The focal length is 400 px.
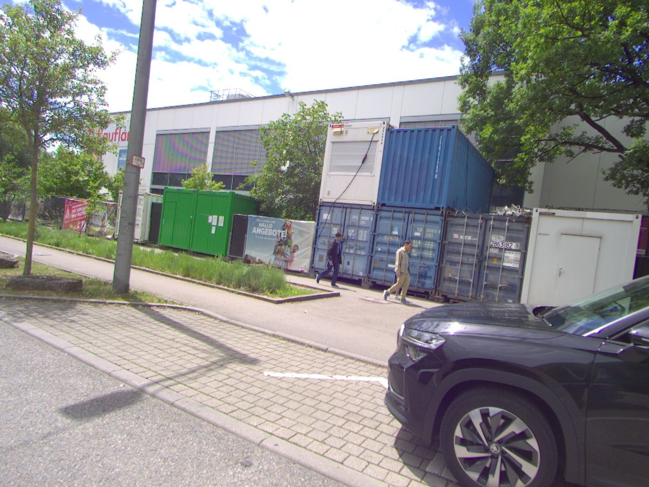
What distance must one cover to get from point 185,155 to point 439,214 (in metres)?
27.7

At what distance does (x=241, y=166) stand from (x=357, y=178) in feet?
60.1

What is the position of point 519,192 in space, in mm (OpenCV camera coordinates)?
(9835, -2465, 19894)

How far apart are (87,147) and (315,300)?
6091 millimetres

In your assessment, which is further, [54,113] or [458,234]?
[458,234]

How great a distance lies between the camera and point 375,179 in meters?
13.9

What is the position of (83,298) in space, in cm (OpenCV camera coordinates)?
(-429, 95, 724)

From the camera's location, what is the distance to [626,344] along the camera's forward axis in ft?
7.46

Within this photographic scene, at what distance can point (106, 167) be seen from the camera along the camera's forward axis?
136 feet

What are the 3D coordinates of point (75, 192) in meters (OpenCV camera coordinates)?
(-20.17, -3.96, 33.23)

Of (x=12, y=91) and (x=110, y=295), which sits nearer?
(x=110, y=295)

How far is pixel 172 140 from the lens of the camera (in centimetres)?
3569

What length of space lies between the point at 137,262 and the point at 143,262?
10.1 inches

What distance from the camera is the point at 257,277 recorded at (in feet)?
31.7

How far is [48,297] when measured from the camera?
6.97 m

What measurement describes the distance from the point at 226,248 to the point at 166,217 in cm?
451

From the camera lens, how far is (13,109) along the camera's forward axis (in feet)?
25.6

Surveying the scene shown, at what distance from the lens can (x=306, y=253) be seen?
50.1ft

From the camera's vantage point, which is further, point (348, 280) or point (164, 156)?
point (164, 156)

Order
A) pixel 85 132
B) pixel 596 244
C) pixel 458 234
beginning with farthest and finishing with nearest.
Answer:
pixel 458 234 → pixel 596 244 → pixel 85 132

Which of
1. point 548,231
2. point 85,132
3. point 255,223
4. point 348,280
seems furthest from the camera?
point 255,223

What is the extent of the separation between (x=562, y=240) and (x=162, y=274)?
1086 centimetres

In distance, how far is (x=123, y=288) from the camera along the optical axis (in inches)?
303
